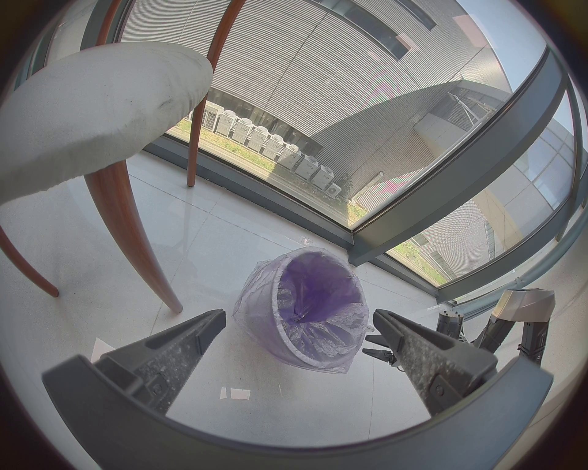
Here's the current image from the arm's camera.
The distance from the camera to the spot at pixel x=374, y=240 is 26 inches.
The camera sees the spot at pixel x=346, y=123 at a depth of 17 inches.
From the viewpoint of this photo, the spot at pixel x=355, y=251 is 29 inches away.
